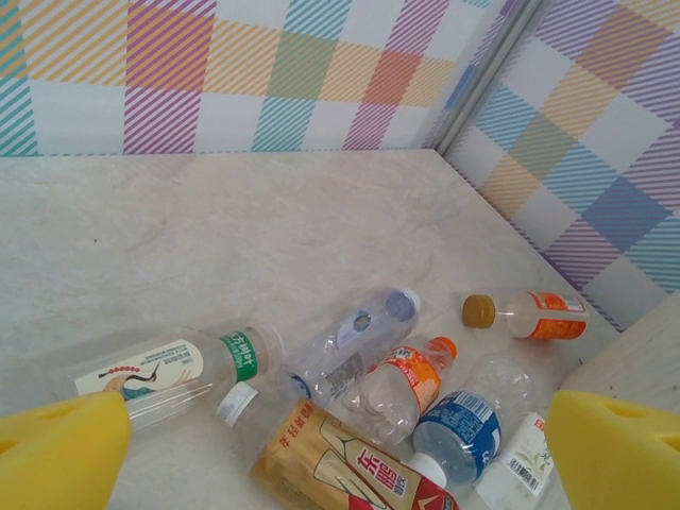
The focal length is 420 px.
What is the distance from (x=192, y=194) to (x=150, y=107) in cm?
11.4

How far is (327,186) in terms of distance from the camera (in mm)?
609

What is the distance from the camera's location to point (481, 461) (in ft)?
1.057

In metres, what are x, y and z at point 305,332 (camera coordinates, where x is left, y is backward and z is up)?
(0.029, -0.417, -0.075)

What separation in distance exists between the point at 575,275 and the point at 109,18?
755mm

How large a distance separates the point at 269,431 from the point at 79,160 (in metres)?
0.374

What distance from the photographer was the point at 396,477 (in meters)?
0.282

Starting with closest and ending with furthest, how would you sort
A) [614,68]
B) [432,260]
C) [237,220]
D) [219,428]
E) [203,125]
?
[219,428], [237,220], [203,125], [432,260], [614,68]

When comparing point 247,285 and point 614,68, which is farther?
point 614,68

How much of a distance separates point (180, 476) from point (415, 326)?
28.5cm

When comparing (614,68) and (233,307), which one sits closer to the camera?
(233,307)

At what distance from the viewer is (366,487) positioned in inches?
10.51

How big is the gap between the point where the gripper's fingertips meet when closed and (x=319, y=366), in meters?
0.257

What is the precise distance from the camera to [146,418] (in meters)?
0.267

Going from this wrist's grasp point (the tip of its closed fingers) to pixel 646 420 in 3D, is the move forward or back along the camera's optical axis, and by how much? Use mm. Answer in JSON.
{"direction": "back", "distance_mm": 18}

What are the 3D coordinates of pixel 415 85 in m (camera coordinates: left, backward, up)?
(-0.139, -0.705, 0.290)

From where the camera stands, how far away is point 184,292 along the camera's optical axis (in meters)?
0.395

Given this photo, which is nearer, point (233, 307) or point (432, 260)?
point (233, 307)

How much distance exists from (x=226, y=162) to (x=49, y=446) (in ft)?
1.727

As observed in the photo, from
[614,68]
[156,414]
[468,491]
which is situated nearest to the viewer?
[156,414]

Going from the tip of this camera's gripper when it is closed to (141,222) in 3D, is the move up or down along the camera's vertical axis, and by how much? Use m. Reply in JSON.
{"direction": "up", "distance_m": 0.071}

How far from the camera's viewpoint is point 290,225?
1.704 ft

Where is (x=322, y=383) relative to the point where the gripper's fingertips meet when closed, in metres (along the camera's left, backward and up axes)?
(0.010, -0.235, -0.064)

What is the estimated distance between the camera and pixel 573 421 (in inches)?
3.32

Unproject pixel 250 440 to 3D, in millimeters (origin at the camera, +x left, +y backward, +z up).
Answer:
(59, -291, -129)

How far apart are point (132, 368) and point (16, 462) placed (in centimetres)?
22.8

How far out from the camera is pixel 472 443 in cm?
32.2
